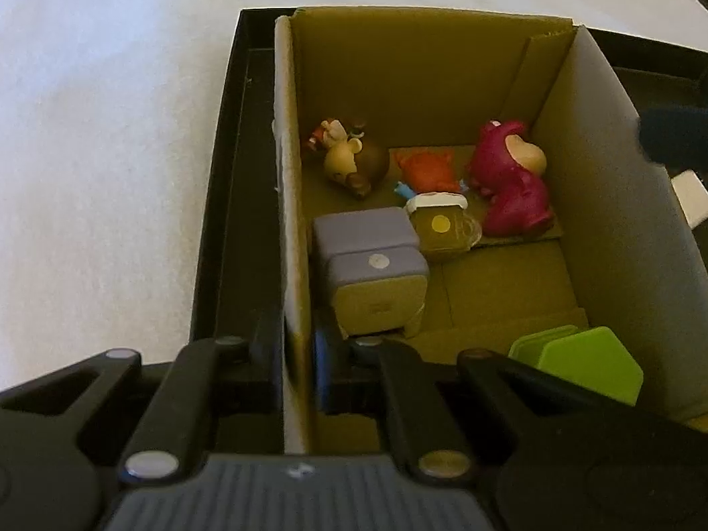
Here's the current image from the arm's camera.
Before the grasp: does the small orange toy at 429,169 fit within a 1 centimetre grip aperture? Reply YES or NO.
NO

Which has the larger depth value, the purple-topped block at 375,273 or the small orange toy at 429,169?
the small orange toy

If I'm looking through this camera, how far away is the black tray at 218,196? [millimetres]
256 millimetres

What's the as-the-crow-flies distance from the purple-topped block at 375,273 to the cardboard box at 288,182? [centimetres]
5.6 centimetres

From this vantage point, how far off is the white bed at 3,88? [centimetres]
34.2 centimetres

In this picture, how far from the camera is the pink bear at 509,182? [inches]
9.1 inches

